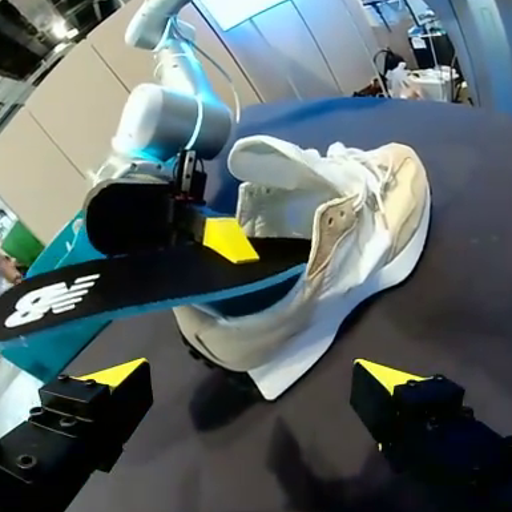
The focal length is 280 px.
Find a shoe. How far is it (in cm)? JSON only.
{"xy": [359, 204], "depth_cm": 18.9}
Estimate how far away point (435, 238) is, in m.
0.228
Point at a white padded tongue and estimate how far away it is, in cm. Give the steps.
Location: (265, 161)
Opposite edges: (230, 153), (341, 176)
Size in the image = √((341 - 230)² + (176 - 153)²) = 113 px
Actual size ≈ 8.2 cm
Distance = focal length × actual size / size in the image = 280 × 8.2 / 113 = 20.3 cm
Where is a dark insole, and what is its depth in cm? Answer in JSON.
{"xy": [189, 274], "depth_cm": 15.2}
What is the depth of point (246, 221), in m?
0.232
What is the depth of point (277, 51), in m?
1.865
